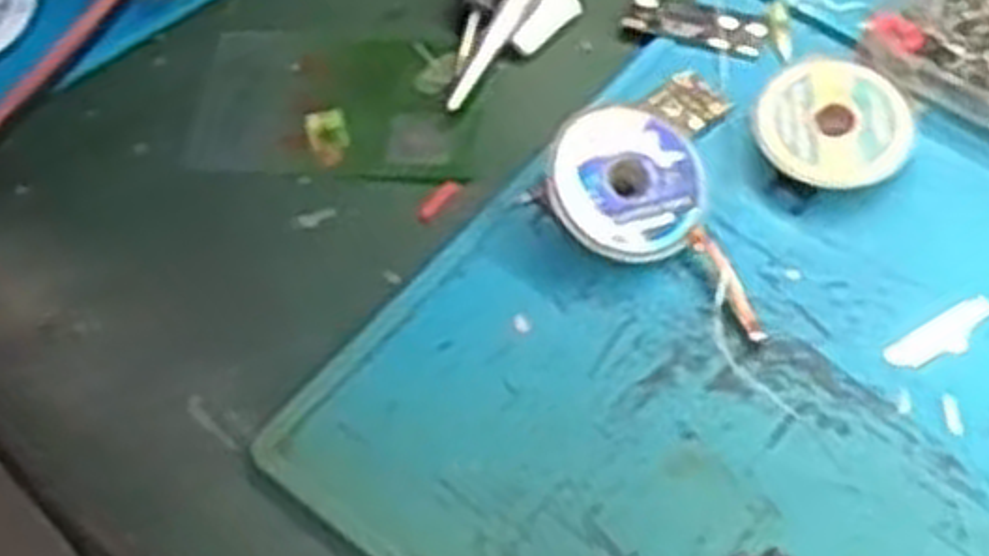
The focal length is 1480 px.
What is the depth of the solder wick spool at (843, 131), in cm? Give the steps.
Edge pixels: (750, 123), (916, 123)
Actual size ~ 4.8 cm
Size in pixels = 916 - 750 = 166 px
Depth = focal length * actual size / size in pixels = 1480 * 4.8 / 166 = 42.8 cm
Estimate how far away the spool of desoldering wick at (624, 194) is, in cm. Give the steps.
Edge pixels: (542, 185), (706, 185)
Actual size ~ 4.6 cm
Size in pixels = 706 - 542 = 164 px
Depth = focal length * actual size / size in pixels = 1480 * 4.6 / 164 = 41.5 cm
